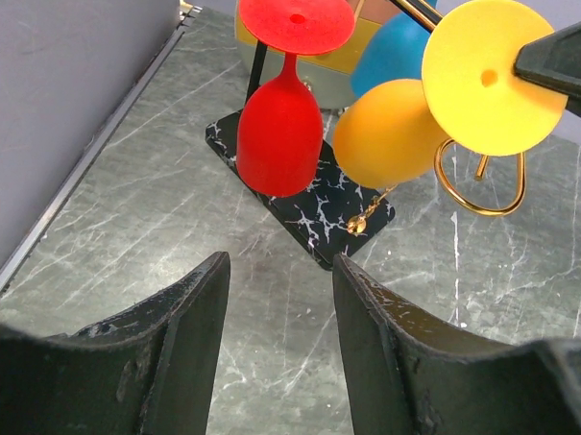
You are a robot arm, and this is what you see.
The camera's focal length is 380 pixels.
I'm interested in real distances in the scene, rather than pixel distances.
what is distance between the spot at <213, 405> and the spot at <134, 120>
Roughly 38.0 centimetres.
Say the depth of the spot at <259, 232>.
That's 47.7 centimetres.
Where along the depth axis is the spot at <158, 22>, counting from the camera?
61.5 centimetres or so.
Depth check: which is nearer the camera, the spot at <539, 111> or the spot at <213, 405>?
The spot at <539, 111> is in front.
